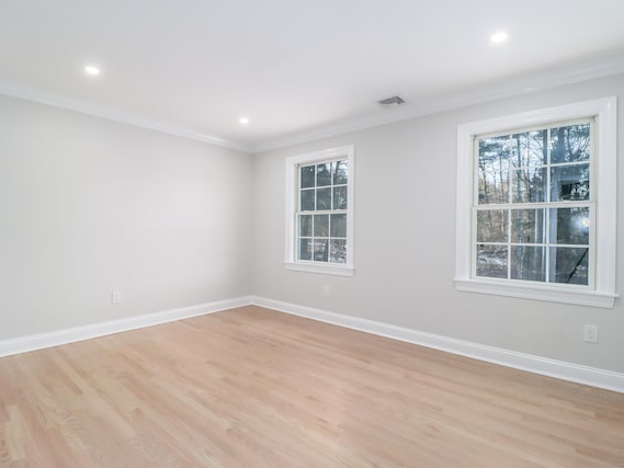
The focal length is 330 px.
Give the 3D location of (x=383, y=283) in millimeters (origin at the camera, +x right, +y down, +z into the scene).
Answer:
(826, 576, 3921)

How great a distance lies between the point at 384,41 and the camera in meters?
2.43

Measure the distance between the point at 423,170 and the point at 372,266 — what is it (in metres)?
1.25

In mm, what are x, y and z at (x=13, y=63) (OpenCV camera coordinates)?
(-2486, -1424, 2686)

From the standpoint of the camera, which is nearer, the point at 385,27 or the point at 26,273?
the point at 385,27

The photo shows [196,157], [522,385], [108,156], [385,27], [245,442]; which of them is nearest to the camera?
[245,442]

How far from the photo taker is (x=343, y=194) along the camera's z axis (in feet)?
14.6

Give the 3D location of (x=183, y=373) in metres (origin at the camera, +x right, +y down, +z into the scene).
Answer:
(-1.08, 1.17, 2.76)

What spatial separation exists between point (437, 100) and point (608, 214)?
1784mm

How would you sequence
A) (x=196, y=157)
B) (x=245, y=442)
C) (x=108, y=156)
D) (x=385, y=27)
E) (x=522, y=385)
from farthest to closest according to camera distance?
(x=196, y=157) → (x=108, y=156) → (x=522, y=385) → (x=385, y=27) → (x=245, y=442)

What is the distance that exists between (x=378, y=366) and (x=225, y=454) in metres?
1.63

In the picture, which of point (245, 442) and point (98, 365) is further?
point (98, 365)

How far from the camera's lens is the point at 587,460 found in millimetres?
1827

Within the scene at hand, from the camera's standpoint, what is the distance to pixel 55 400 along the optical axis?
89.3 inches

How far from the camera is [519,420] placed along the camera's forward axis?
2.19 m

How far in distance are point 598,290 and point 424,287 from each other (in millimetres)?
1386

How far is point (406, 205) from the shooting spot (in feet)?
12.3

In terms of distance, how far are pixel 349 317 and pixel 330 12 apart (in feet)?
10.7

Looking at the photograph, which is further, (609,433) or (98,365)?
(98,365)

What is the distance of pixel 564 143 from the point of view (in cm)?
297

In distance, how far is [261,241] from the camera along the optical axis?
17.3 ft

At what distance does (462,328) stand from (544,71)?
7.90 ft

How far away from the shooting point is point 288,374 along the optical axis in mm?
2813
